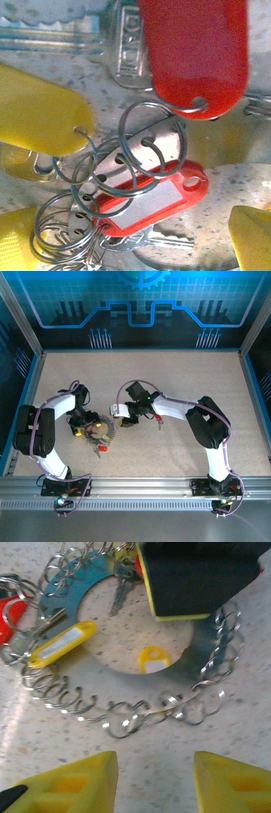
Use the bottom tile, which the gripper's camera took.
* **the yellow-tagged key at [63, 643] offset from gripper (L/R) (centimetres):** 6 left
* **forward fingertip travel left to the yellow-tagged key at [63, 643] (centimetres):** 7
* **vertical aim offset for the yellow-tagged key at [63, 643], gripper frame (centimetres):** 3 up
